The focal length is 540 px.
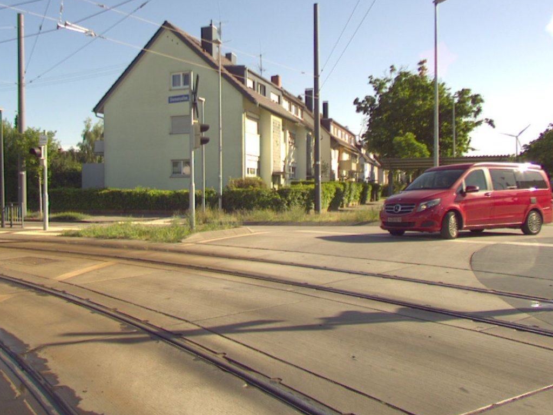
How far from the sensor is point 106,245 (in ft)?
43.8

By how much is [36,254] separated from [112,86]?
2564cm

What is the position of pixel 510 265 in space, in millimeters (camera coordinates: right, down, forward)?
(3689, 885, 9417)

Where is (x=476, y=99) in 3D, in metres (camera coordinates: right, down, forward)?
(15.99, -8.64, 46.77)

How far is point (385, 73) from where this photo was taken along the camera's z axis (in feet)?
165

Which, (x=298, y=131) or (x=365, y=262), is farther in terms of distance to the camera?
(x=298, y=131)

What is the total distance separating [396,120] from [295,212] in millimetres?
26704

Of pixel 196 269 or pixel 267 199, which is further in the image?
pixel 267 199

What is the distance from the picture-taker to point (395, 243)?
12848 millimetres

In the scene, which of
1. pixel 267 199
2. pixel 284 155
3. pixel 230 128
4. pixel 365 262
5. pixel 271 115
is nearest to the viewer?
pixel 365 262

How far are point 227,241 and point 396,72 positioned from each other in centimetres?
4027

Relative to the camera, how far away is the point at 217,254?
11.6 metres

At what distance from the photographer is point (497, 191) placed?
15.0 metres

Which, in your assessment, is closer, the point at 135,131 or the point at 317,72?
the point at 317,72

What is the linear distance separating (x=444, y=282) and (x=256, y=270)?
113 inches

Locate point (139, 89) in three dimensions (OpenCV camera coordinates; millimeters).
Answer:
(-9080, -7586, 34617)

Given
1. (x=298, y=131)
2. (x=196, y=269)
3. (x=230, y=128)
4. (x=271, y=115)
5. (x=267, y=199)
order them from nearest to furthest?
(x=196, y=269), (x=267, y=199), (x=230, y=128), (x=271, y=115), (x=298, y=131)

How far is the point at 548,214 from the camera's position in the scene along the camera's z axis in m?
16.1

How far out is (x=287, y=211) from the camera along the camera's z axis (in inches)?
1104

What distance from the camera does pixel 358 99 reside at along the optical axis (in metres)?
49.1

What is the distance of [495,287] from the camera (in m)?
7.91

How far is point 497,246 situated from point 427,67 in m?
40.1

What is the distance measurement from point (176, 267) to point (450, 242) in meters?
6.50
